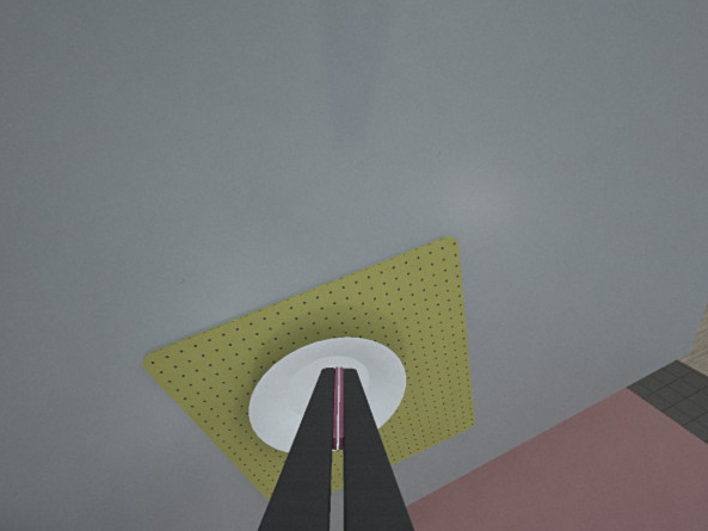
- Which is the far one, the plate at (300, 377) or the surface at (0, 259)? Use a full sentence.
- When the plate at (300, 377) and the surface at (0, 259) are compared by camera distance, the farther is the plate at (300, 377).
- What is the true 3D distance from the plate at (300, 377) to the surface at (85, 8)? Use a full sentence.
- Between the plate at (300, 377) and the surface at (85, 8), the distance is 25.6 cm.
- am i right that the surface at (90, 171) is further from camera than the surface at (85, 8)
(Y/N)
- Y.
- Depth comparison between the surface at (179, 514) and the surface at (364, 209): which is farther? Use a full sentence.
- Of the pair the surface at (179, 514) and the surface at (364, 209), the one farther out is the surface at (179, 514).
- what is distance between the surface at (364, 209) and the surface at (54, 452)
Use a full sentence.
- Between the surface at (364, 209) and the surface at (54, 452), the distance is 31.2 cm.
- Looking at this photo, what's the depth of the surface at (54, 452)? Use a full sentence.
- From where the picture was taken, the surface at (54, 452) is about 21.4 cm away.
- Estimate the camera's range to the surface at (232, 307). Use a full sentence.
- The distance from the camera to the surface at (232, 307) comes out to 20.7 cm.
